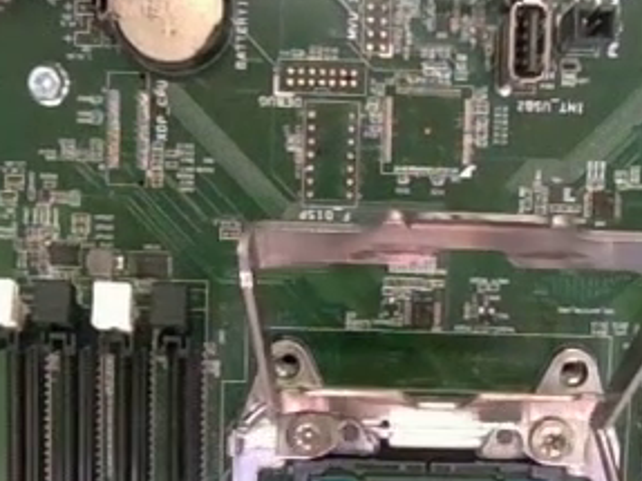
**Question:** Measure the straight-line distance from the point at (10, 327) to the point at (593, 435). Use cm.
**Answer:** 11.1 cm.

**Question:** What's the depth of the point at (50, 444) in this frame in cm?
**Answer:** 17.4 cm.

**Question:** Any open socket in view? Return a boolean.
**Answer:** True

